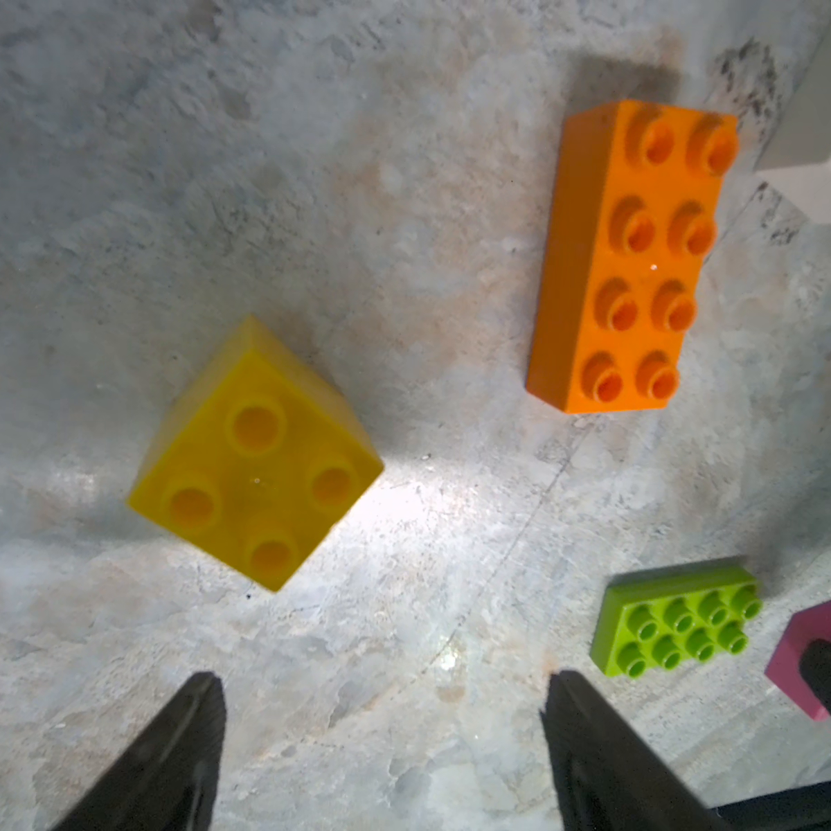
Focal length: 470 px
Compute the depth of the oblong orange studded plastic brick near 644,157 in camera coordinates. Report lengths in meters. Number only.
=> 0.095
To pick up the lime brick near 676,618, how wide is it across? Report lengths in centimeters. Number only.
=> 3.3
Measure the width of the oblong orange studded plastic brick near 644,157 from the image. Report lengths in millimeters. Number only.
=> 36
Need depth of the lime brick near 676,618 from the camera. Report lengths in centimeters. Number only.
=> 16.8
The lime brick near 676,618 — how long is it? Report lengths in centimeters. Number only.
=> 6.5
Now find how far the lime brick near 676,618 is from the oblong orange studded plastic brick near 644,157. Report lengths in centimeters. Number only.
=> 14.7
